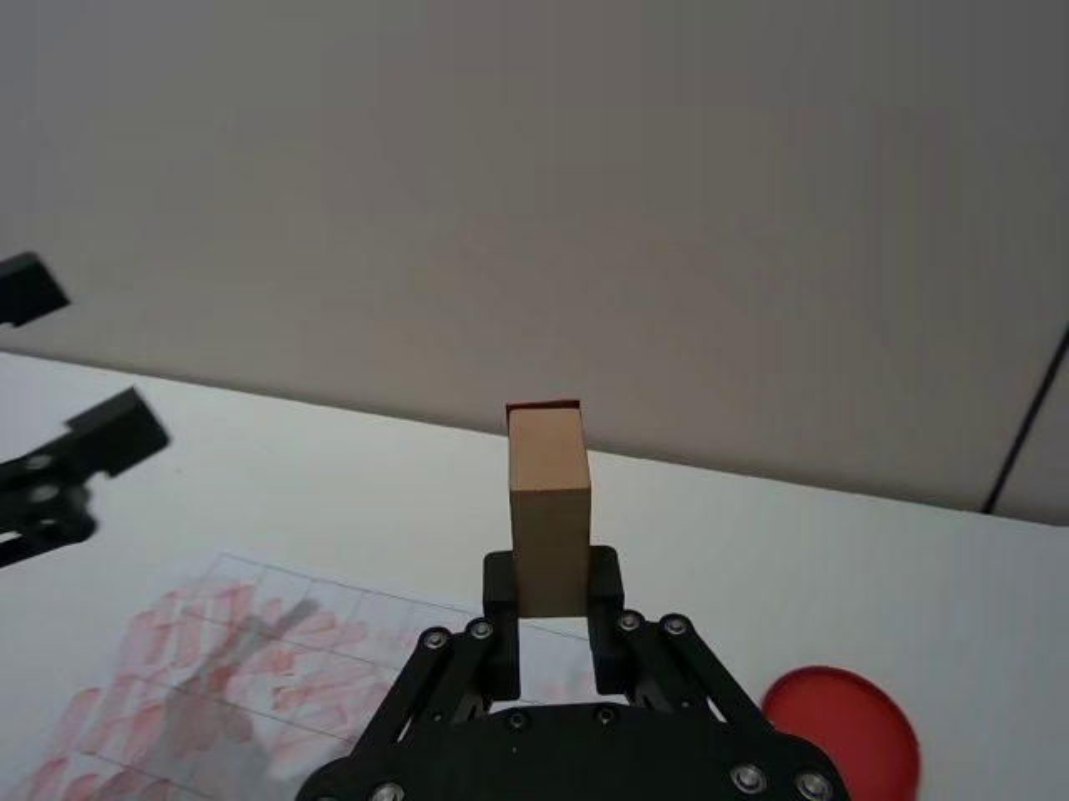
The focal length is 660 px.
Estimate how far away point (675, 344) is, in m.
0.401
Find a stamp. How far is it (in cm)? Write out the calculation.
Position in the image: (550, 494)
Endpoints: (546, 403), (555, 616)
Size in the image = sqrt((555 - 546)**2 + (616 - 403)**2) = 213 px
Actual size ~ 5.3 cm
Distance from the camera = focal length * actual size / size in the image = 660 * 5.3 / 213 = 16.4 cm
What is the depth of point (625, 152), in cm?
35.1
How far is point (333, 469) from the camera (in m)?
0.462
